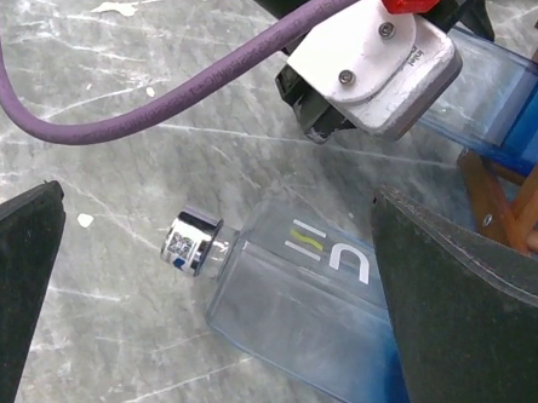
Give me the side offset to the bottle at [297, 309], measured from the fingertips.
=> 3.5 centimetres right.
If the hand keeps moving straight where it points, how far until the fingertips are level with the bottle at [297, 309]?
=> 1.3 centimetres.
